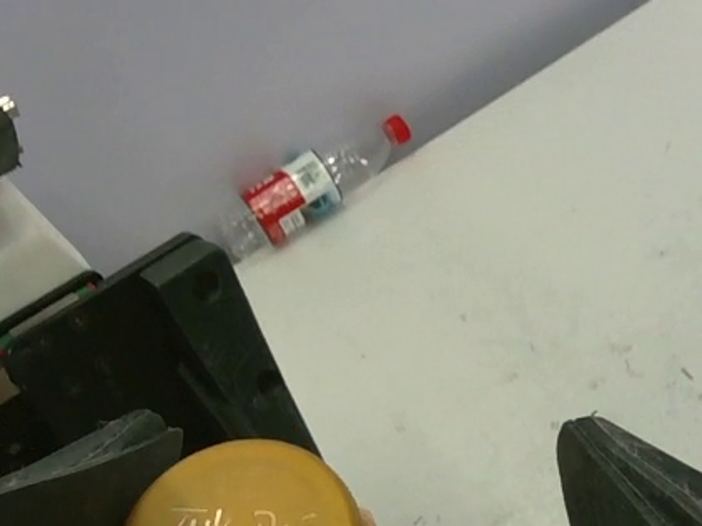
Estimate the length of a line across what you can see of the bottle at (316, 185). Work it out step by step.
Physical size ~ 6.8 cm
Opposite edges: (298, 155), (333, 212)
Size in the image = sqrt((333 - 298)**2 + (212 - 155)**2) = 67 px
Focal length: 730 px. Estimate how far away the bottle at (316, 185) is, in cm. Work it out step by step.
Depth = focal length * physical size / size in the image = 730 * 6.8 / 67 = 74.1 cm
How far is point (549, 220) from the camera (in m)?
0.689
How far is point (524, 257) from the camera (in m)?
0.671
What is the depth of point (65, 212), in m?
0.688
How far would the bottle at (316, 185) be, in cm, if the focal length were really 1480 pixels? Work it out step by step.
Depth = focal length * physical size / size in the image = 1480 * 6.8 / 67 = 150.2 cm
